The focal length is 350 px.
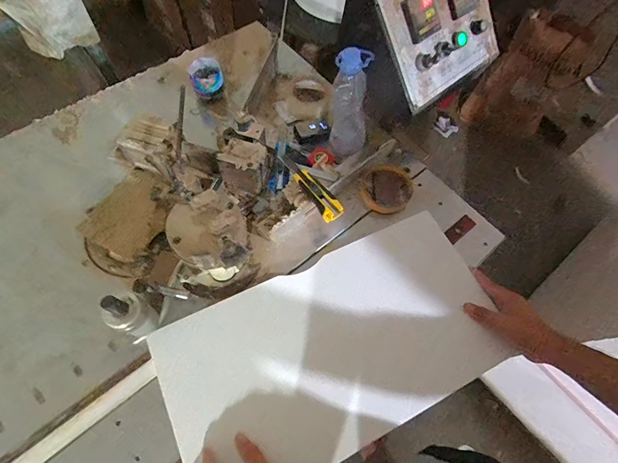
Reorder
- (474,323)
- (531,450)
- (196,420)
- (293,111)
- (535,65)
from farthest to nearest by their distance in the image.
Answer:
(535,65)
(531,450)
(293,111)
(474,323)
(196,420)

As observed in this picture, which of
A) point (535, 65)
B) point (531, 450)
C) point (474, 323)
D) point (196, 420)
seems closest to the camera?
point (196, 420)

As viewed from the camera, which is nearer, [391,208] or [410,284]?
[410,284]

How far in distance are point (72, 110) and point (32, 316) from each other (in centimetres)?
46.2

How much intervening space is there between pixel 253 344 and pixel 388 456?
897 mm

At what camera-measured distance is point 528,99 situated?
69.05 inches

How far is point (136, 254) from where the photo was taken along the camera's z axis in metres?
0.652

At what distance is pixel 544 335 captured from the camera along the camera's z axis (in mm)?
564

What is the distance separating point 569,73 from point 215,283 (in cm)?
178.8

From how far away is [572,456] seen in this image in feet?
3.460

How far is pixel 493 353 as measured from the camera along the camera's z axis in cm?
58.9

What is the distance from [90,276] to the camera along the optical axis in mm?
637

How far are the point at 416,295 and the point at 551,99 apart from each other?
1.675 metres

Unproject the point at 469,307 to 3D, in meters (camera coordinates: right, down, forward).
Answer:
(0.288, 0.137, 0.624)

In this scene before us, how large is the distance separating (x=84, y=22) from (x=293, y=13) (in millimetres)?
654

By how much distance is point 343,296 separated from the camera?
619 millimetres

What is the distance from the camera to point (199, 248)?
52.0cm

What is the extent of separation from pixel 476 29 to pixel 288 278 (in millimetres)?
637

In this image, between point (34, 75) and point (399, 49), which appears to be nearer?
point (399, 49)

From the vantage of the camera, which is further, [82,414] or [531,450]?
[531,450]

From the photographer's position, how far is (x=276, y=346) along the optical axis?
564 mm

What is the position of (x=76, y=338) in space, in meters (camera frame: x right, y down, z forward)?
(-0.392, 0.181, 0.588)

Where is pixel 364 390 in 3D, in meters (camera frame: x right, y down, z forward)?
(0.090, 0.255, 0.561)
